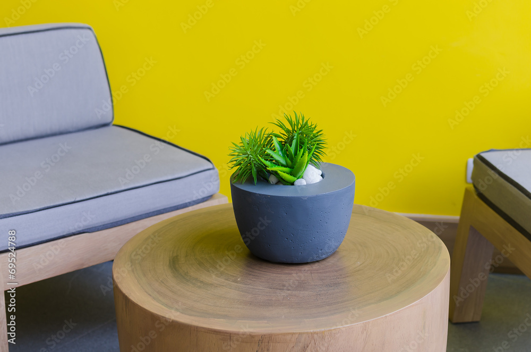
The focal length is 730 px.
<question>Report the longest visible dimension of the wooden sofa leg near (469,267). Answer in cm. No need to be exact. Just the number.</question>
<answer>30</answer>
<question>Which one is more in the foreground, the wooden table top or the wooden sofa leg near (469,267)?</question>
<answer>wooden table top</answer>
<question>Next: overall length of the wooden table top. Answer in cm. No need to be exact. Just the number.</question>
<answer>53</answer>
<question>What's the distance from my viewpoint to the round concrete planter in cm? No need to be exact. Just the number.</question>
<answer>115</answer>
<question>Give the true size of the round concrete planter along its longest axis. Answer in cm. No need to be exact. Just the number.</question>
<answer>19</answer>
